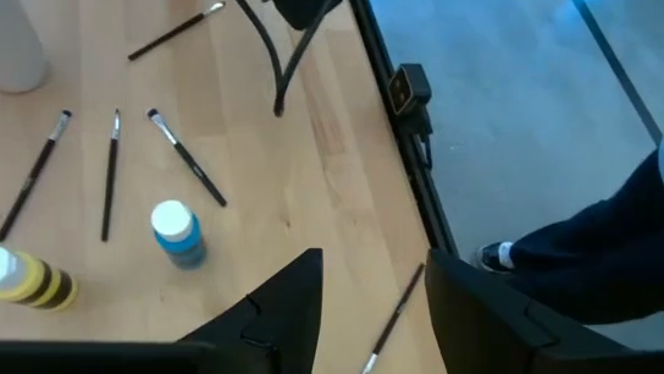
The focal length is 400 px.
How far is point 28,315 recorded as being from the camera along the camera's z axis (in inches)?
12.88

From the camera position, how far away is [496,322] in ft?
0.219

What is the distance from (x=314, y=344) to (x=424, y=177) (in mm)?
384

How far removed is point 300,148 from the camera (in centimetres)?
44.1

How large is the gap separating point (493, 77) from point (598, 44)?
0.703 metres

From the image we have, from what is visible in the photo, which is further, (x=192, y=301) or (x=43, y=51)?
(x=43, y=51)

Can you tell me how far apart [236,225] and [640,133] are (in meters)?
2.007

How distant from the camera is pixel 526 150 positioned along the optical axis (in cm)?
156.2

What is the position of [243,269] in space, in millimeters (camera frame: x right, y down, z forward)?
(-84, 79, 376)

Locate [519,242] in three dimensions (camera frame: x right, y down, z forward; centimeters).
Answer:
(59.0, 17.5, 122.8)

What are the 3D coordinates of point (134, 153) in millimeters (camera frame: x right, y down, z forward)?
(-200, -34, 401)

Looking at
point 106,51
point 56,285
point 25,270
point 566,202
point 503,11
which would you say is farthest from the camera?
point 503,11

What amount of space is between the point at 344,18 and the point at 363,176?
0.233 m

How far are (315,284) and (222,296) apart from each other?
0.304 metres

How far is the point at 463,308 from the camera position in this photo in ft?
0.261

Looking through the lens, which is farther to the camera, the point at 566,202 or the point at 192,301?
the point at 566,202

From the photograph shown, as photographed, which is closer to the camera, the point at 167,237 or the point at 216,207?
the point at 167,237

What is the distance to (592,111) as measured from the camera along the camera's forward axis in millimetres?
1726

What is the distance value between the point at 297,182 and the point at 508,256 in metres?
1.011

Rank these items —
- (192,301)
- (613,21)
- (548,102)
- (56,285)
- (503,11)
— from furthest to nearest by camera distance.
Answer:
(613,21), (503,11), (548,102), (192,301), (56,285)

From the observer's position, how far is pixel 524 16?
6.255 ft

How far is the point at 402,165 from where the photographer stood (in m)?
0.458

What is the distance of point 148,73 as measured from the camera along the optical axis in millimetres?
441
